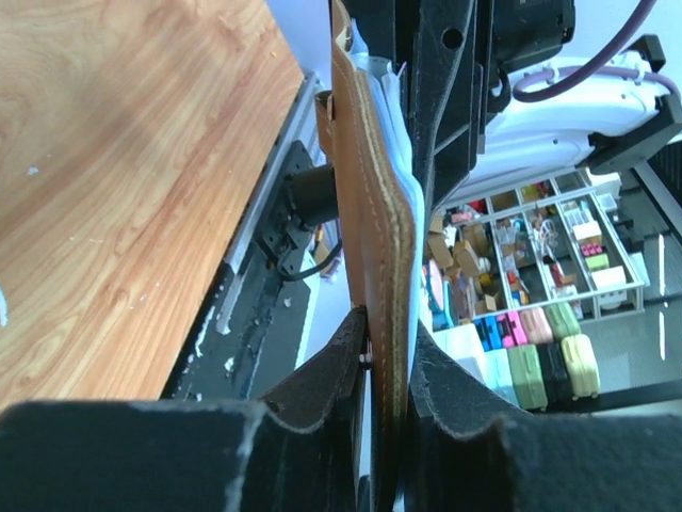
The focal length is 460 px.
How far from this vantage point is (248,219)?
0.456 metres

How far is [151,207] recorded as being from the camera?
1.118 ft

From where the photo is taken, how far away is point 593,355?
3.713 m

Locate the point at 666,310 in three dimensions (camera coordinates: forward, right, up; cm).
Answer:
(411.7, 314.0, -53.1)

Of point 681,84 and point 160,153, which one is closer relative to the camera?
point 160,153

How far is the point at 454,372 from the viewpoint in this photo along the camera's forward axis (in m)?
0.090

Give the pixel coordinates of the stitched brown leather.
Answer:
(380,213)

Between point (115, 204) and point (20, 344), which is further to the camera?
point (115, 204)

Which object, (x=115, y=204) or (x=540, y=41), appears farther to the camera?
(x=115, y=204)

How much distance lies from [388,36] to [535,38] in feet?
0.424

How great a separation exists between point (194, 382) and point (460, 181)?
23.2 centimetres

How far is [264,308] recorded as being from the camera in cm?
43.0

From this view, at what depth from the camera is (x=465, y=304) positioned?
419.3 centimetres

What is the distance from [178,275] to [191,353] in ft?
0.186

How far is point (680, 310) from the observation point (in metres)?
4.057

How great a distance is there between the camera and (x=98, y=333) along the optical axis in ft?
0.902

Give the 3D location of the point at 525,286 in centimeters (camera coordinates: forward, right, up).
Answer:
(456.2, 190.1, -31.3)

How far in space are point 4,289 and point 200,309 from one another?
5.41 inches
